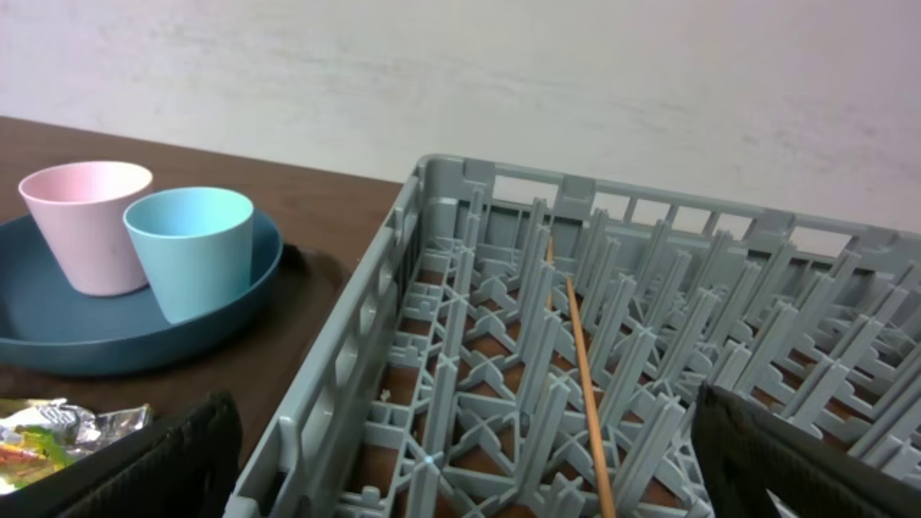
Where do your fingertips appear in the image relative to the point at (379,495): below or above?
above

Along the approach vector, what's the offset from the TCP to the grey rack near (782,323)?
194 mm

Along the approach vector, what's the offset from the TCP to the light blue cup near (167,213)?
236 mm

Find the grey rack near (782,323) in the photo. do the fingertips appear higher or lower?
lower

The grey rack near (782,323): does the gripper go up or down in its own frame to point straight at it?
down

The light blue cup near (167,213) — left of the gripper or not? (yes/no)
yes

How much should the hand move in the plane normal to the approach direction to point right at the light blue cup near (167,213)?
left: 204 mm; down: 36 mm

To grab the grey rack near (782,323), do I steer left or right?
right

